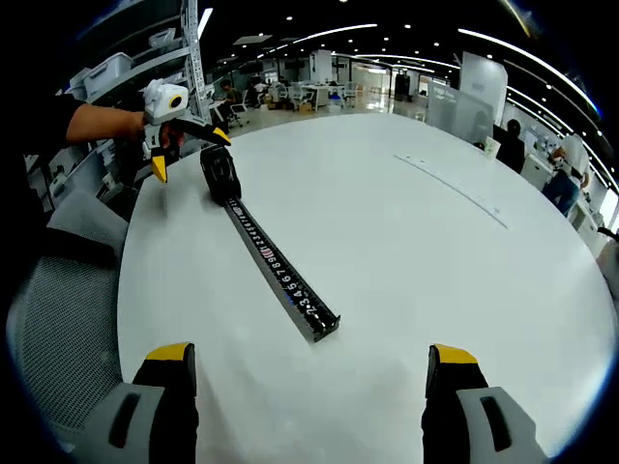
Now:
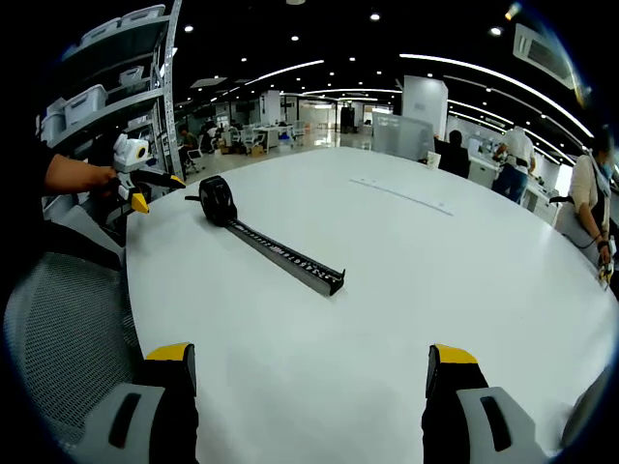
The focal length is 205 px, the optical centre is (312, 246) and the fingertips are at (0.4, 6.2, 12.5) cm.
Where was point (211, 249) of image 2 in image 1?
[207, 233]
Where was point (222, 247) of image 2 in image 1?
[218, 232]
